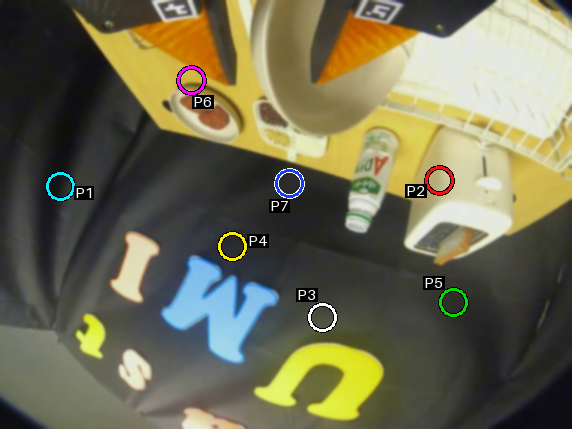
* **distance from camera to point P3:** 25.6 in
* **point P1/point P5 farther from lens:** Point P1
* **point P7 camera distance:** 30.9 in
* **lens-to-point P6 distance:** 17.4 in
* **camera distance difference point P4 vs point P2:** 19.3 in
